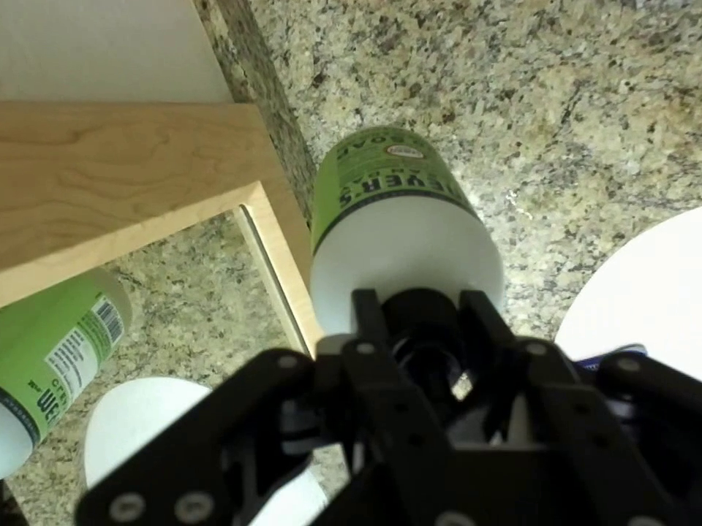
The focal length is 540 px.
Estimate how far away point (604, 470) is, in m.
0.080
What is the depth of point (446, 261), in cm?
17.0
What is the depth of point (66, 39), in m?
0.254
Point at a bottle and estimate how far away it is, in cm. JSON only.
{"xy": [401, 236], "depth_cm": 17.1}
